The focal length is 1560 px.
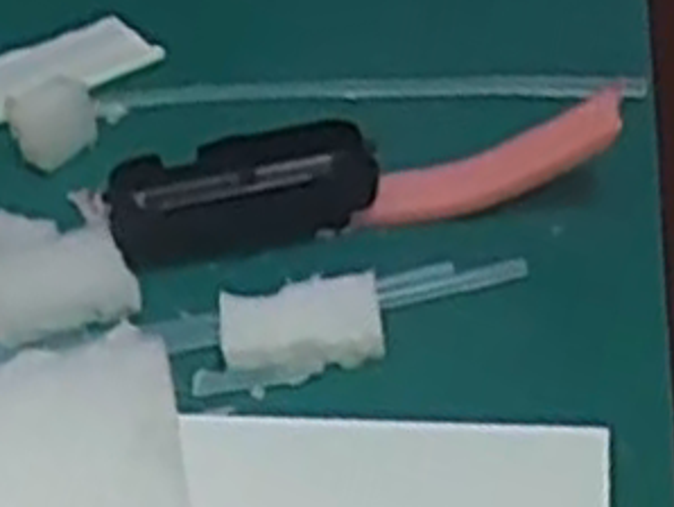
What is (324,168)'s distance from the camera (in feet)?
2.185

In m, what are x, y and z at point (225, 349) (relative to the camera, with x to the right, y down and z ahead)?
(-0.042, 0.036, 0.583)

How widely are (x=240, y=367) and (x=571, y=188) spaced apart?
0.159 metres

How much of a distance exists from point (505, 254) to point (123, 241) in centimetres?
15.4

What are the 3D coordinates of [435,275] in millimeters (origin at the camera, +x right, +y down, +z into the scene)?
(38, 9, 613)

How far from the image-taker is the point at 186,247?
0.649 meters

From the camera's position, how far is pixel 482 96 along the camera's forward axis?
728 mm

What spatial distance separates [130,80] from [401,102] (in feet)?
0.423

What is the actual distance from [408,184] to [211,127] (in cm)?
13.5

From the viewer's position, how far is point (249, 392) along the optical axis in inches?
22.61

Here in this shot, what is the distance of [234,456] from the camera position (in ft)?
1.713

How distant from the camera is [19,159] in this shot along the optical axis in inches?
27.48

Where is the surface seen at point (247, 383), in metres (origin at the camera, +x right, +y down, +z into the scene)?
(-0.033, 0.048, 0.578)

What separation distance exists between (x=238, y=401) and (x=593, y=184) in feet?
0.575

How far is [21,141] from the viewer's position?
2.305ft

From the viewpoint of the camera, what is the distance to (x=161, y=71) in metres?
0.773

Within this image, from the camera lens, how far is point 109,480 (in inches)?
19.41
